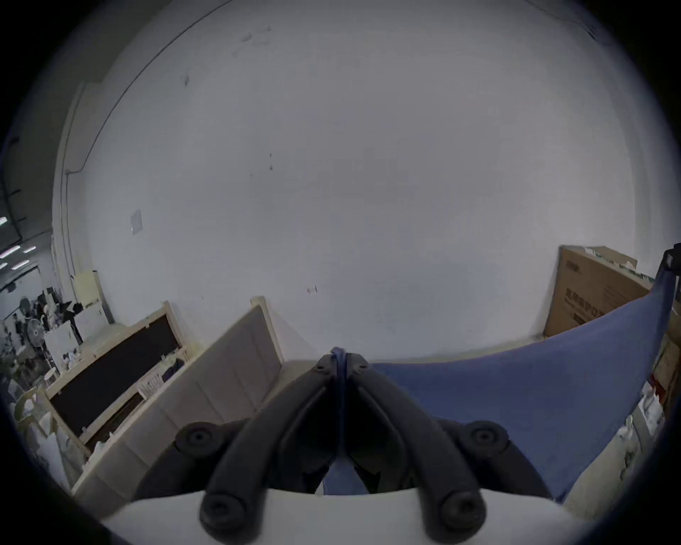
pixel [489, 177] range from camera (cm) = 59.3
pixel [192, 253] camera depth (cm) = 95.2
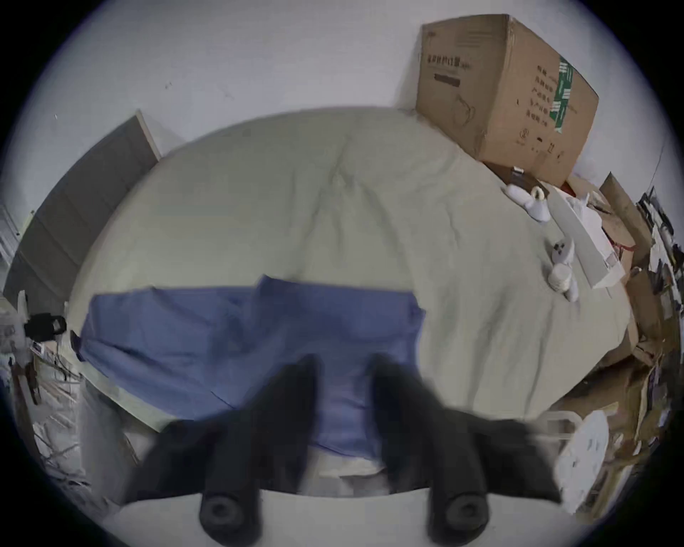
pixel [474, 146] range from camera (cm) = 44.4
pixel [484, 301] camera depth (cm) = 22.6
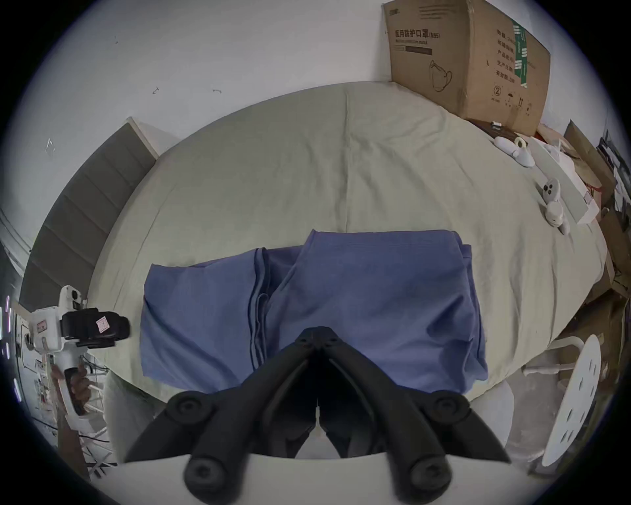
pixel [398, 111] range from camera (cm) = 39.2
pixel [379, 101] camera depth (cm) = 45.3
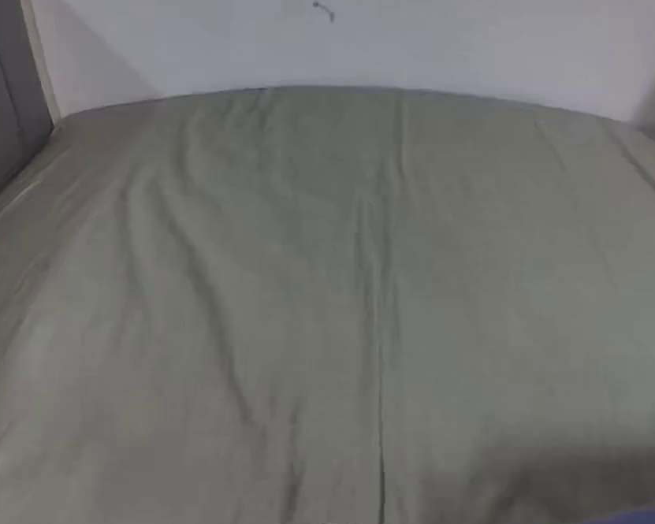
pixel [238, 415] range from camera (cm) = 31.9
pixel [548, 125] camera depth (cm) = 83.2
